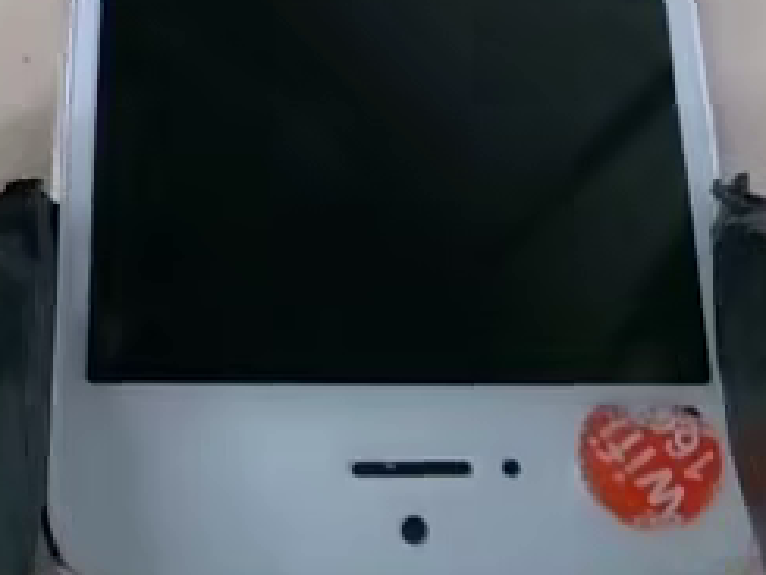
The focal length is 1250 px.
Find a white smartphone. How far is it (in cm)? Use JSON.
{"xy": [387, 130], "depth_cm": 10.6}
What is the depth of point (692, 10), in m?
0.113
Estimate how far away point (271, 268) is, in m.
0.101
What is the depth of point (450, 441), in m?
0.097
